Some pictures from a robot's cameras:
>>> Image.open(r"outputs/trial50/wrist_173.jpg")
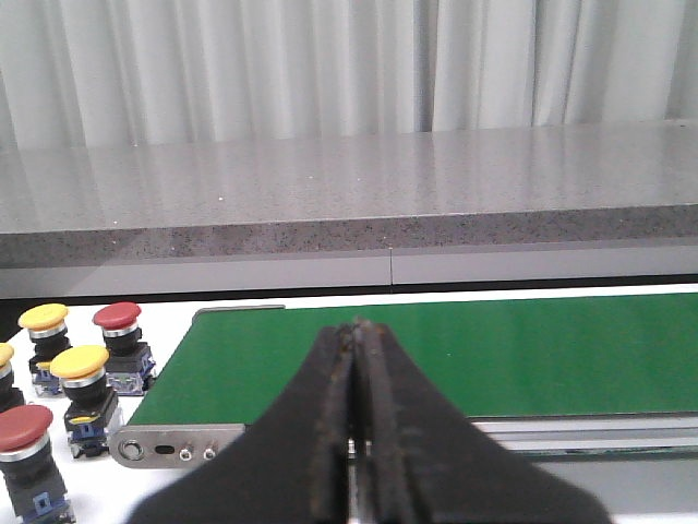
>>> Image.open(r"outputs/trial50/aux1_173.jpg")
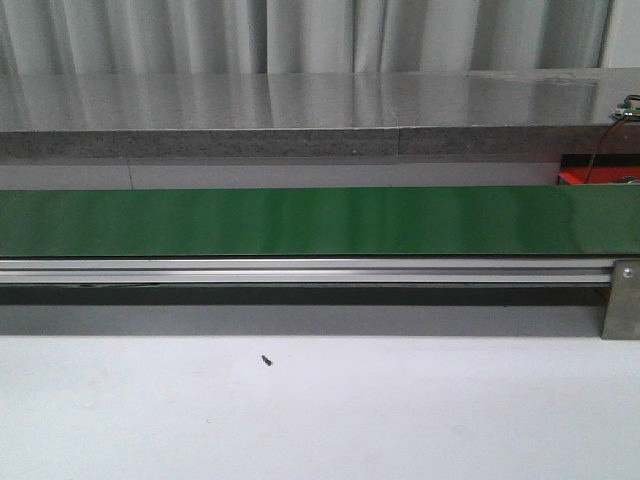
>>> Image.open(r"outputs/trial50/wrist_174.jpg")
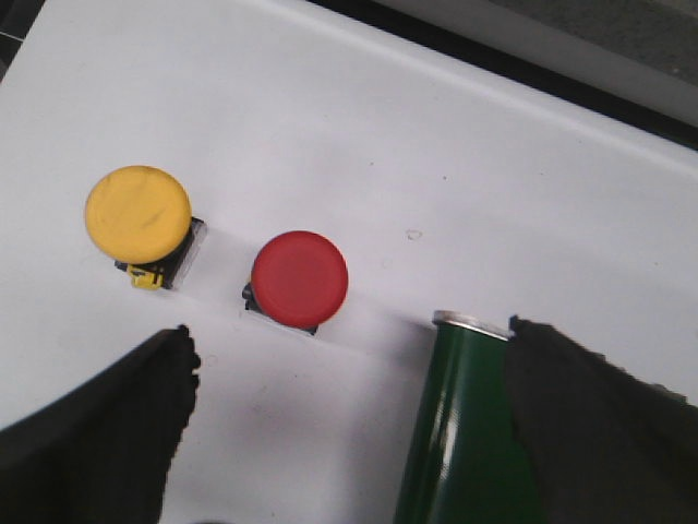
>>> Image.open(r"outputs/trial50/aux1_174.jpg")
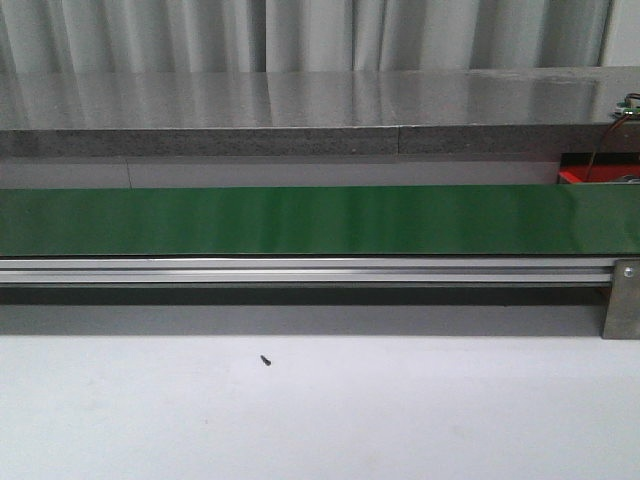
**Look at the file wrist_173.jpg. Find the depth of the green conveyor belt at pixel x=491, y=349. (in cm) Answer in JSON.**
{"result_cm": 38.0}

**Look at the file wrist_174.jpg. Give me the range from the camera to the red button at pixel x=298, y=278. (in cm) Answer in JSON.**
{"result_cm": 21.1}

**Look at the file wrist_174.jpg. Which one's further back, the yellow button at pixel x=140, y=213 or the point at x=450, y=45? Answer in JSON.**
{"result": "point at x=450, y=45"}

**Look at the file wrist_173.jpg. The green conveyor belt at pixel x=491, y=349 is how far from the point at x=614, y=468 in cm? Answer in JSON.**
{"result_cm": 10.7}

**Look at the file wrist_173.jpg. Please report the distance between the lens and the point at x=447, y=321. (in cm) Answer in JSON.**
{"result_cm": 42.2}

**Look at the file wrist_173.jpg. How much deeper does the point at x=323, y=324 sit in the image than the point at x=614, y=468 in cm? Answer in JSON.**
{"result_cm": 7.2}

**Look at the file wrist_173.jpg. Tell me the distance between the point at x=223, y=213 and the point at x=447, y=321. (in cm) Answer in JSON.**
{"result_cm": 33.2}

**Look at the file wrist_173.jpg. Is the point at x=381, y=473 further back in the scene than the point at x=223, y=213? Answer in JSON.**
{"result": false}

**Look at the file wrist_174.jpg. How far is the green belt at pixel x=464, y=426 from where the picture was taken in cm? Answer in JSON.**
{"result_cm": 21.7}

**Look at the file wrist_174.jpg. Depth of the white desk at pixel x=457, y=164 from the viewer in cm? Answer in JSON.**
{"result_cm": 32.0}

